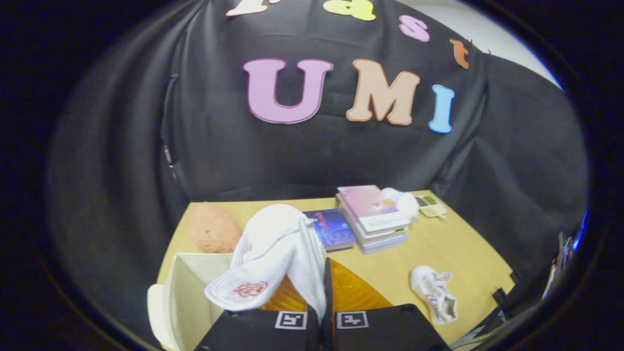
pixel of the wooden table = (466, 251)
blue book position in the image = (330, 229)
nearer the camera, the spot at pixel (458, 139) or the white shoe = white shoe
